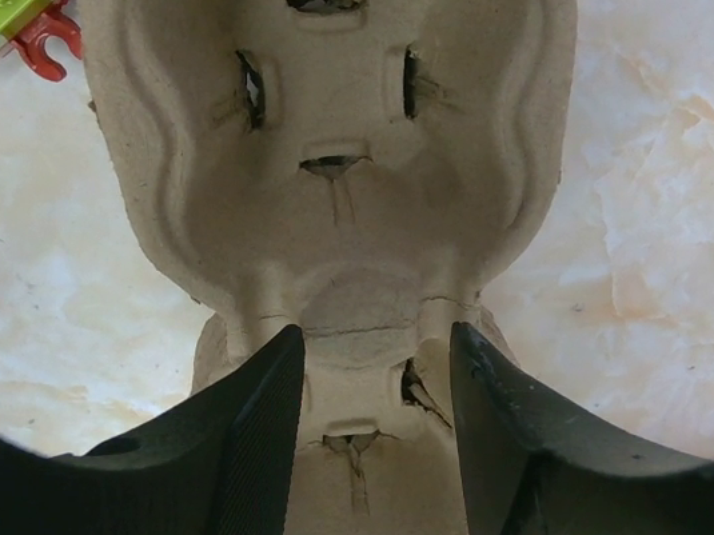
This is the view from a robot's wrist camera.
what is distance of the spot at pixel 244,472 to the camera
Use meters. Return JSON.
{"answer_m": 0.082}
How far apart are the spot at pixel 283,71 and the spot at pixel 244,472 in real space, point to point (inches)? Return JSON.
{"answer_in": 4.6}
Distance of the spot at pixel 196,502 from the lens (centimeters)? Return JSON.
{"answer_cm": 6.1}
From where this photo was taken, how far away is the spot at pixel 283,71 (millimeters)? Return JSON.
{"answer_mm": 162}
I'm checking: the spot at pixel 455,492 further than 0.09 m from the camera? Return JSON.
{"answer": true}
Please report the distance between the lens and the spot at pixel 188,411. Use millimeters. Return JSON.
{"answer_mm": 91}
